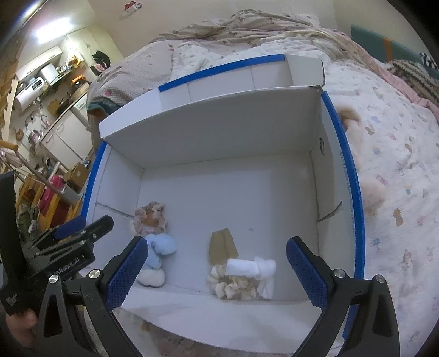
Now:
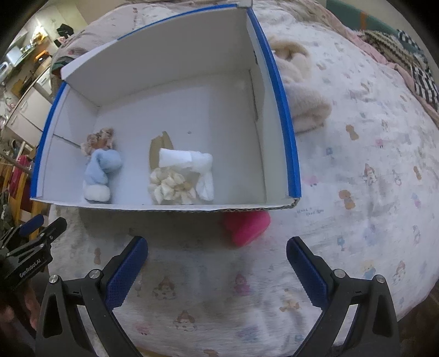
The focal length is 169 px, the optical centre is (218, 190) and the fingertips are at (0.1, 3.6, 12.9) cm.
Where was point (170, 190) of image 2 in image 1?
[233, 292]
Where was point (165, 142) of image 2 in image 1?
[226, 238]
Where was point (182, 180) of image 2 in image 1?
[245, 285]
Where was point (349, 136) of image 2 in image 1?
[396, 222]
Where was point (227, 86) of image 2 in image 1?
[288, 171]
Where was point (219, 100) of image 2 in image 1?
[281, 191]
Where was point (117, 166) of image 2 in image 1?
[171, 251]
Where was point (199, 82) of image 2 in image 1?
[257, 162]
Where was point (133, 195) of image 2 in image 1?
[190, 282]
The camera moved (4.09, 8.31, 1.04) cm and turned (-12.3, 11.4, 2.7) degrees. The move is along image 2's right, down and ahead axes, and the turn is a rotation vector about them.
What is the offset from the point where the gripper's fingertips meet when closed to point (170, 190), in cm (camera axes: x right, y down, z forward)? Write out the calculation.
In image 1: (233, 292)
Lens distortion: too large to triangulate
Estimated depth ≈ 19.1 cm
Right of the camera = (x - centre x) * depth / focal length = (170 - 218) * 19.1 / 169 = -5.4 cm
Down from the camera = (y - centre y) * depth / focal length = (190 - 190) * 19.1 / 169 = 0.0 cm
From the fingertips = (right, down, depth) - fingertips = (-5.4, 0.0, 19.1) - (0.1, 3.6, 12.9) = (-5.5, -3.6, 6.2) cm
Between the fingers? no
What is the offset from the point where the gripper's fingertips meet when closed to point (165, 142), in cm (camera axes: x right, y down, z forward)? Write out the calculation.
In image 1: (226, 238)
Lens distortion: too large to triangulate
Estimated depth ≈ 21.3 cm
Right of the camera ≈ -7.2 cm
Down from the camera ≈ -6.5 cm
From the fingertips = (right, down, depth) - fingertips = (-7.2, -6.5, 21.3) - (0.1, 3.6, 12.9) = (-7.3, -10.1, 8.4) cm
Between the fingers? no
